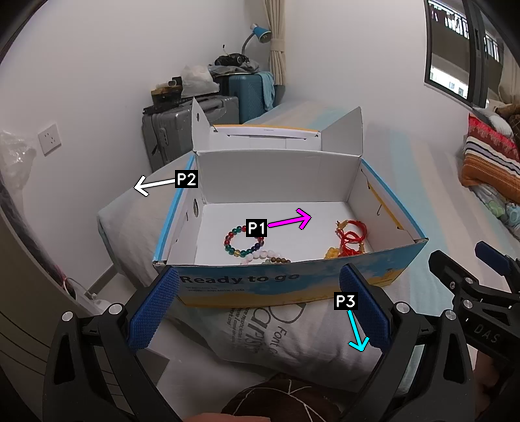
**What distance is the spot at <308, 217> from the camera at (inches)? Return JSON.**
{"result_in": 15.3}

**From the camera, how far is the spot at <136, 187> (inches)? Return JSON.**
{"result_in": 19.3}

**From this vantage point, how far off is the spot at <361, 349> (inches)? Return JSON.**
{"result_in": 8.1}

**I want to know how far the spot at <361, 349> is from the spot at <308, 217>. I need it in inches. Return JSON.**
{"result_in": 10.3}

